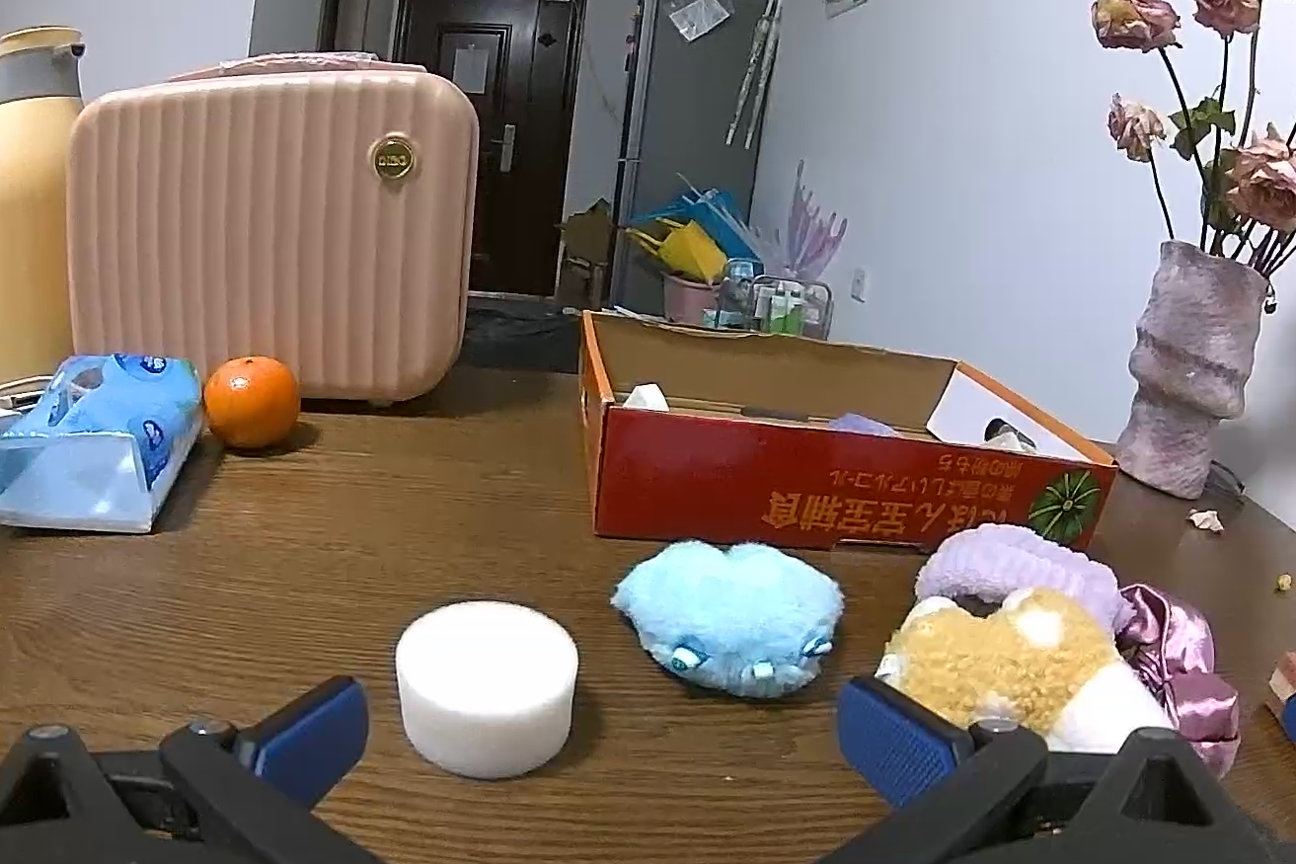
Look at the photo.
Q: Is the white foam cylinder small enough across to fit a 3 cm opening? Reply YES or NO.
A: NO.
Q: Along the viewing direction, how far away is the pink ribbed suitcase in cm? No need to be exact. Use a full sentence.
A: The camera is separated from the pink ribbed suitcase by 42 cm.
